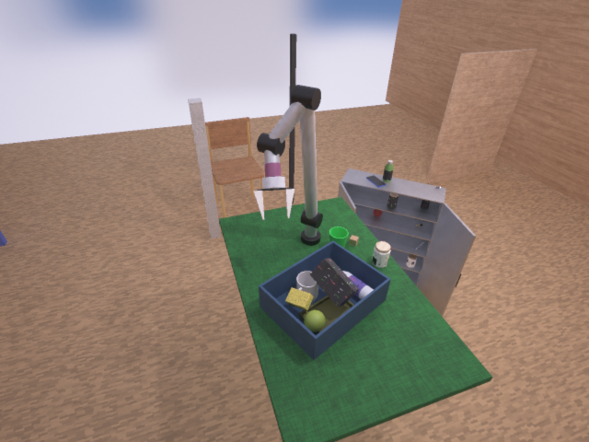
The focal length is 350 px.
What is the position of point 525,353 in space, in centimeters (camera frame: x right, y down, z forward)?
(148.8, 84.9, 224.1)

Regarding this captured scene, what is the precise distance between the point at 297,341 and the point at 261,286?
22.9 cm

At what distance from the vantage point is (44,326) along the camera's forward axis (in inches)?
92.37

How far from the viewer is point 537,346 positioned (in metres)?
2.28

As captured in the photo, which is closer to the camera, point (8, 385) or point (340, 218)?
point (340, 218)

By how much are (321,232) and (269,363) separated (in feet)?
2.44

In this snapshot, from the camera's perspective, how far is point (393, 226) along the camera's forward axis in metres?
2.52

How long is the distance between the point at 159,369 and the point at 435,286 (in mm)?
1866

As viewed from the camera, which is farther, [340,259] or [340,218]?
[340,218]

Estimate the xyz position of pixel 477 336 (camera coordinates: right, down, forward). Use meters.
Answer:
(1.224, 0.774, 2.336)

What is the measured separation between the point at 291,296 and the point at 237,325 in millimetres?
1241

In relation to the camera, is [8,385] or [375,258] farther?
[8,385]

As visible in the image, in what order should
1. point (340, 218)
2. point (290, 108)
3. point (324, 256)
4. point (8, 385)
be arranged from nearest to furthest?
point (290, 108)
point (324, 256)
point (340, 218)
point (8, 385)

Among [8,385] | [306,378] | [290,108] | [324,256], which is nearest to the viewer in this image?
[306,378]

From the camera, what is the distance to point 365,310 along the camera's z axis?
4.241 feet

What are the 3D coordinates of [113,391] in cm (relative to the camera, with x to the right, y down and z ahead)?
(-103.6, 97.8, 199.7)

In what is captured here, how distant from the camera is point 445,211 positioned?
2.20 metres

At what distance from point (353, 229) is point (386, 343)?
657 mm

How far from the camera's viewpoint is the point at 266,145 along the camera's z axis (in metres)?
1.26

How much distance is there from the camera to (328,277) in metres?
1.29

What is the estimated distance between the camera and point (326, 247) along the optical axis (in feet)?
4.81

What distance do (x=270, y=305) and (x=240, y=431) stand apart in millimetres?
1004

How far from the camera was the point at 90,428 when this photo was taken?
6.031 feet
